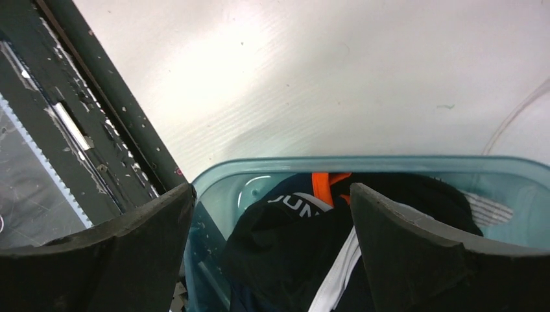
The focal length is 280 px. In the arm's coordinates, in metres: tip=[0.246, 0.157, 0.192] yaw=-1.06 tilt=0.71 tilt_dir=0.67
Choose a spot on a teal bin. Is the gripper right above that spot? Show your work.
Teal bin: at (524, 179)
Spot straight below the gripper: (293, 141)
Offset right in the image: about 0.195 m
Offset up in the image: about -0.015 m
Image right, in the arm's axes = (cos(yaw), sin(yaw)) = (cos(-1.06), sin(-1.06)) = (0.489, -0.872)
Image up, in the arm's axes = (-sin(yaw), cos(yaw)) = (0.872, 0.489)
Move = offset right * image right + offset up * image up = 0.195 * (0.489, -0.872) + (-0.015) * (0.872, 0.489) = (0.082, -0.177) m
Target = tip + move = (0.246, 0.157) + (0.082, -0.177) = (0.328, -0.020) m
Length of the move = sqrt(0.082^2 + (-0.177)^2) = 0.195 m
Lined up (within 0.02 m)? 0.195 >= 0.02, so no
